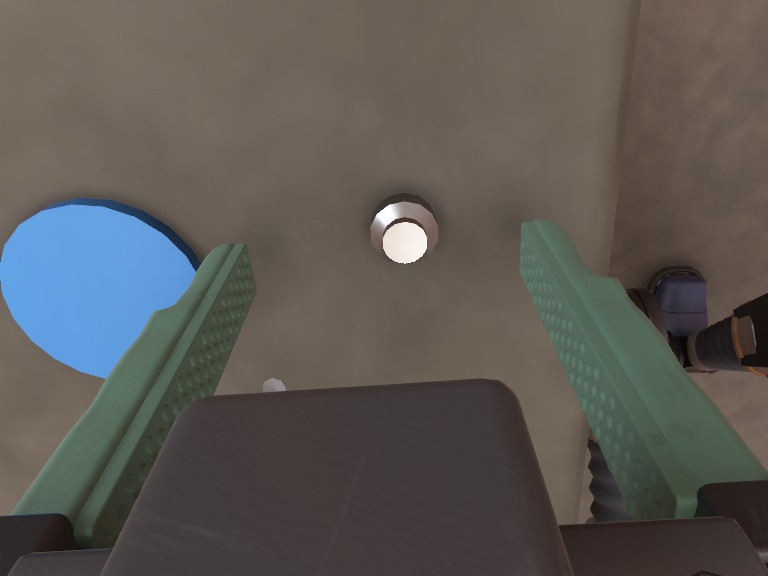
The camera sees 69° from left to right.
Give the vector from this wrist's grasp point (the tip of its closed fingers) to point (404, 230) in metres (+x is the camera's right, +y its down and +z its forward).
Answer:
(0.006, -0.008, 0.001)

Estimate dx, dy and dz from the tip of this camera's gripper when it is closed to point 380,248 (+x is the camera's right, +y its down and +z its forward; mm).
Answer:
(-1, -3, 10)

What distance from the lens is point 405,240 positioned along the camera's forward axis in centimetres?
17.1

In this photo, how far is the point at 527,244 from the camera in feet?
0.51

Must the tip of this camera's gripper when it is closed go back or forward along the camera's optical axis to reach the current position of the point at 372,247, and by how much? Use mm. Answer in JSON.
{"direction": "forward", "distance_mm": 20}

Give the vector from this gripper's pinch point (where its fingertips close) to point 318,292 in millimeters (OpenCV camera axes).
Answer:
(-23, 11, 29)

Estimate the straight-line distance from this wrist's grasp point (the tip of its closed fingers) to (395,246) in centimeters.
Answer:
0.6

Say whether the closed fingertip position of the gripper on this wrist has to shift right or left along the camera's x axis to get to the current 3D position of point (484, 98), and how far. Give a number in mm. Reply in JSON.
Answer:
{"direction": "right", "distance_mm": 30}

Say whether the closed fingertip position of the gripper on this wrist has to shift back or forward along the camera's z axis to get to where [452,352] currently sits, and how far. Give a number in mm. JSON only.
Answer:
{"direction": "forward", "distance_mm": 41}

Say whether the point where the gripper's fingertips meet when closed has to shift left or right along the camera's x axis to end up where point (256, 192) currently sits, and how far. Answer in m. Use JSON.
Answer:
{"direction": "left", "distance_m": 0.041}

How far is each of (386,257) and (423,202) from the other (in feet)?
0.07

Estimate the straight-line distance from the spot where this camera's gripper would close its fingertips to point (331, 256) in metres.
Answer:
0.03

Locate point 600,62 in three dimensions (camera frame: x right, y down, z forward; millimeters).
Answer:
(62, -65, 160)

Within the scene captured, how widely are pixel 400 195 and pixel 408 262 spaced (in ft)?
0.07

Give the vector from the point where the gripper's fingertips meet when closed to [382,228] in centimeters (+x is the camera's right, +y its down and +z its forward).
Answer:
(-0.1, -0.9, 0.5)

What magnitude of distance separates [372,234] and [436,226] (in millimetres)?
20

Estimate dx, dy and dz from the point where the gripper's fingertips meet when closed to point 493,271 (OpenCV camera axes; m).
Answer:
(0.038, 0.003, 0.024)

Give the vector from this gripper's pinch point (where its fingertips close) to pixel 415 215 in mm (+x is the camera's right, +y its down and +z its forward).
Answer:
(10, -13, 4)

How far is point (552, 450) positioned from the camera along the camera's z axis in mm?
234

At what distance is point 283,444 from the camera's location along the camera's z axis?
0.04m
